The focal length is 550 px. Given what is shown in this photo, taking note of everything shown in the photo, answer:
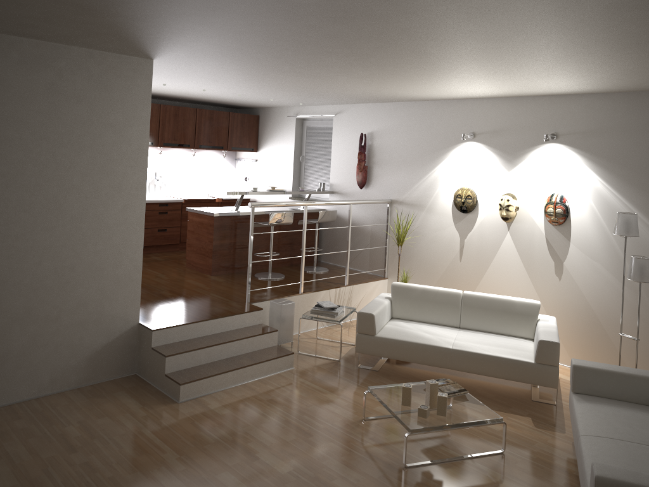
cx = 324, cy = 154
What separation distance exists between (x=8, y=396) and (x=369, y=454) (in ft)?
9.05

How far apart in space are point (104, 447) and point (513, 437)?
9.55ft

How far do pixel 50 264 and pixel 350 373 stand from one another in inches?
111

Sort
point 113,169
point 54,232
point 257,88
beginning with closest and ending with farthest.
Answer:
point 54,232
point 113,169
point 257,88

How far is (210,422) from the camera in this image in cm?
412

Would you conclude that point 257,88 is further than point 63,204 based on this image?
Yes

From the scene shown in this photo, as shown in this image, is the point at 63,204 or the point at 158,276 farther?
the point at 158,276

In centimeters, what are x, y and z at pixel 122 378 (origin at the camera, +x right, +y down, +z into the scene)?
(-176, 195, 482)

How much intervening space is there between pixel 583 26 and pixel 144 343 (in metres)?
4.22

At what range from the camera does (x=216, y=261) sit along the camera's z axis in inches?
276

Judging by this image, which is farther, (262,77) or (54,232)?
(262,77)

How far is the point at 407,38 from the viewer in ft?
11.7

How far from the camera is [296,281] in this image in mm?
6891

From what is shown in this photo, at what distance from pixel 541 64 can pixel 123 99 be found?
11.3 ft

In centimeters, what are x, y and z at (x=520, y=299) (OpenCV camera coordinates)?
(190, 141, 539)

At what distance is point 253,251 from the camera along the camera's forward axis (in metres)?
7.43

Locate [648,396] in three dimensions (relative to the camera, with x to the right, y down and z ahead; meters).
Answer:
(2.28, 1.70, 3.91)

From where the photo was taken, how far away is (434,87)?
5819mm

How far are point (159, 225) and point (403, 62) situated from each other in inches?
207

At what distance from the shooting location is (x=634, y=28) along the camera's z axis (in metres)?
3.02

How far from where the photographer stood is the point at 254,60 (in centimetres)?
471

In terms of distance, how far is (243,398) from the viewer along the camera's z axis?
179 inches

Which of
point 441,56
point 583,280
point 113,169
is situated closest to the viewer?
point 441,56
